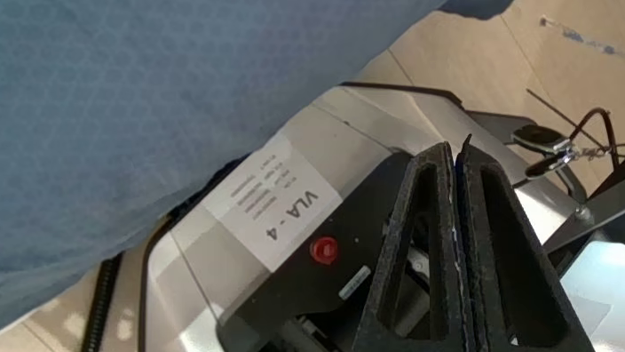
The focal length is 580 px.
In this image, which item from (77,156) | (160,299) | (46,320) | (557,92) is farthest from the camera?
(557,92)

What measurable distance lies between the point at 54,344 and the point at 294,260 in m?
0.357

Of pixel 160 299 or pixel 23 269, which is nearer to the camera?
pixel 23 269

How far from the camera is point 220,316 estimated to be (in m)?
0.560

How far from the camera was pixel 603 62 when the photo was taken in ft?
3.118

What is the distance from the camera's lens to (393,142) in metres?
0.603

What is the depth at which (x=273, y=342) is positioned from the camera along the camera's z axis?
600mm

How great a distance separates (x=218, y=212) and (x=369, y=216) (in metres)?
0.152

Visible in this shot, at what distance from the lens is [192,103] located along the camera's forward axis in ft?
0.860

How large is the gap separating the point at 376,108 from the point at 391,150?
47mm

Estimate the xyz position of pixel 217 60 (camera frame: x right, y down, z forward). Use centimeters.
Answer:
(-3.9, -4.9, 25.9)

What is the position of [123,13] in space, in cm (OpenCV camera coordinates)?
(-7.0, -6.1, 23.3)

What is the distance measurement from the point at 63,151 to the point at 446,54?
2.340 feet

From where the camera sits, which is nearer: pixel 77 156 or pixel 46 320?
pixel 77 156

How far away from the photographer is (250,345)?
571 mm

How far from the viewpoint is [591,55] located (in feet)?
3.090

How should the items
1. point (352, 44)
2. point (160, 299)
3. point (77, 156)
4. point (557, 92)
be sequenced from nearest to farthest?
point (77, 156), point (352, 44), point (160, 299), point (557, 92)

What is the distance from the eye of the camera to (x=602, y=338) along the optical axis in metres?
0.274

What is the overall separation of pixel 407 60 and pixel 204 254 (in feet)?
1.478

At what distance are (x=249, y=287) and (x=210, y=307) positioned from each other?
1.54 inches

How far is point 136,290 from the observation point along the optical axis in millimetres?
765

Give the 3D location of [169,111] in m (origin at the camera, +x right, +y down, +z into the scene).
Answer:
(-0.059, -0.027, 0.257)

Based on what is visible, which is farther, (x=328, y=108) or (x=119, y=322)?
(x=119, y=322)
